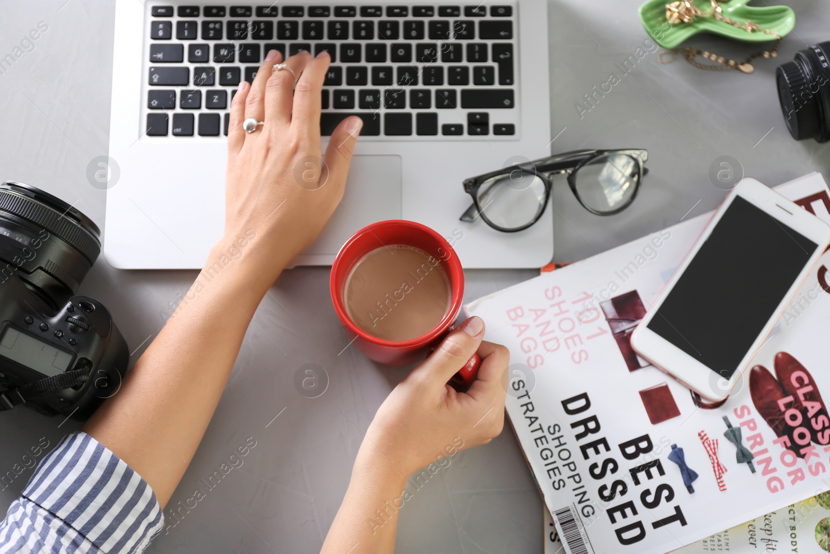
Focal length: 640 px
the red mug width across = 82 mm
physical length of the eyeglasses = 140 mm
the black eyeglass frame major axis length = 143 mm
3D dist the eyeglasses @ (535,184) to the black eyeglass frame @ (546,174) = 12 mm
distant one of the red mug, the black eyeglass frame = the black eyeglass frame
